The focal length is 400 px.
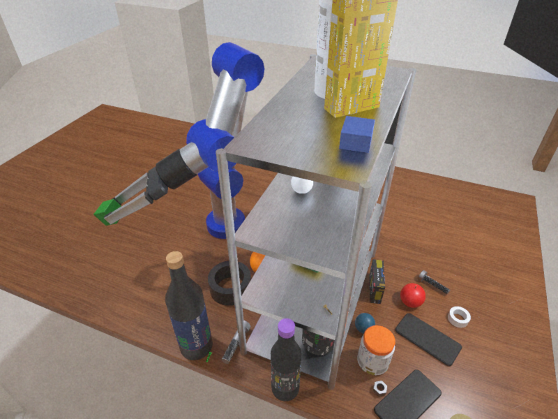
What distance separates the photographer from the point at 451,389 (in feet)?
2.818

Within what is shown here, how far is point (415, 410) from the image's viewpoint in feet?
2.681

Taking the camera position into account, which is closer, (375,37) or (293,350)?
(375,37)

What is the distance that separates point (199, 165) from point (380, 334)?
54.3 cm

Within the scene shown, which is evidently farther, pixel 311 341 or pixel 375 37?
pixel 311 341

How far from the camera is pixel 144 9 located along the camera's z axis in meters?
2.134

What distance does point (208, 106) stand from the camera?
8.424ft

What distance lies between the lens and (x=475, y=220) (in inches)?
49.94

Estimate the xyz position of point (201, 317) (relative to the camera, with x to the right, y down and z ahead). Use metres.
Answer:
(-0.162, 0.224, 0.834)

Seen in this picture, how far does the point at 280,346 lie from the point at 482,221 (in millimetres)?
853

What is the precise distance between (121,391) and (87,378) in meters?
0.183

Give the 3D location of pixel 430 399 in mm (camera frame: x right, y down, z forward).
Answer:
(314, 394, 835)

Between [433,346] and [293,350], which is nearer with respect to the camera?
[293,350]

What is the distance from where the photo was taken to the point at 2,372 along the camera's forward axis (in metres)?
1.867

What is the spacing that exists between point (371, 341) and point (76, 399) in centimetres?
153.7

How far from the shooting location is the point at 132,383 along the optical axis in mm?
1825

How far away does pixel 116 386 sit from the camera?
1.815m
